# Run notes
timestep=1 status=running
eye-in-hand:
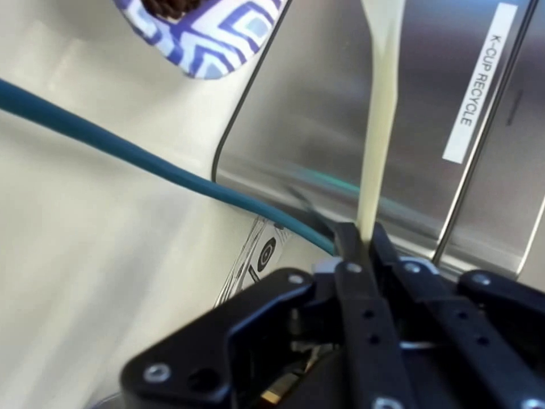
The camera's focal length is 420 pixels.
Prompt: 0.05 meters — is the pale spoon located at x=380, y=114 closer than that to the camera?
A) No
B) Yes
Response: A

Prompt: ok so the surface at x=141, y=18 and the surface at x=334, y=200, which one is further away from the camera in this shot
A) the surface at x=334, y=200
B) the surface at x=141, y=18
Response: A

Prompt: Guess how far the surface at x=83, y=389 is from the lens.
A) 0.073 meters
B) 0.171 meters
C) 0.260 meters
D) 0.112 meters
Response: C

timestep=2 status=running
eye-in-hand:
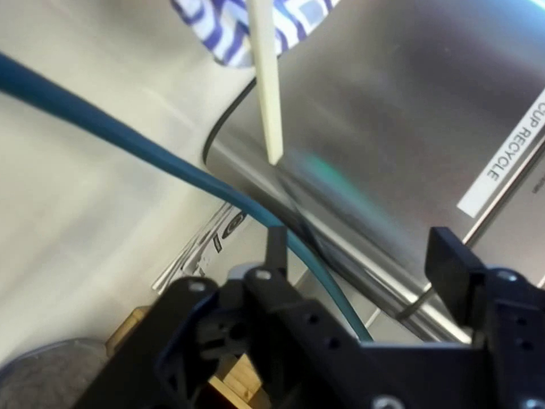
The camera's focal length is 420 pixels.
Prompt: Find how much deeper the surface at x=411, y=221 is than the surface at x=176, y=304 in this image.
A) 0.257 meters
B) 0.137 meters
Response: B

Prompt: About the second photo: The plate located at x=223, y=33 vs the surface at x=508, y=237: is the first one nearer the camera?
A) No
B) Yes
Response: B

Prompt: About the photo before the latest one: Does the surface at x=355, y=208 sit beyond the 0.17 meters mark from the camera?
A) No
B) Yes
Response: B

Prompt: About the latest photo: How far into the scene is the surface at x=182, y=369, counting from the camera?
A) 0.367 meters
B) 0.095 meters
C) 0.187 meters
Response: B

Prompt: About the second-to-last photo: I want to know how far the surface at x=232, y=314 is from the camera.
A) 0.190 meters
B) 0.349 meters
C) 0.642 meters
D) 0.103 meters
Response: D

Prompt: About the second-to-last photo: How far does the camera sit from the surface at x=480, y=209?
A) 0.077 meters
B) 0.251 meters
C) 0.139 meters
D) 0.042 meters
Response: B

